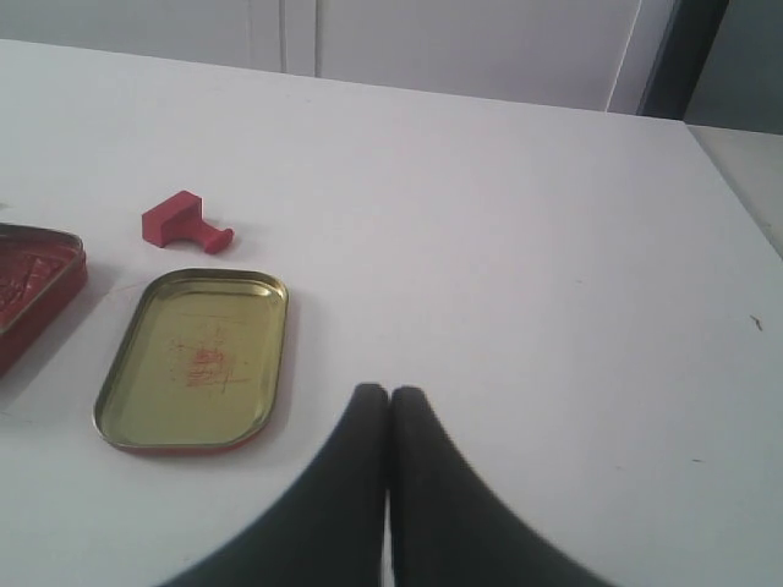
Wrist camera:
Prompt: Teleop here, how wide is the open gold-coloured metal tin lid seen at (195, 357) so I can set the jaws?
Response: 9.2 centimetres

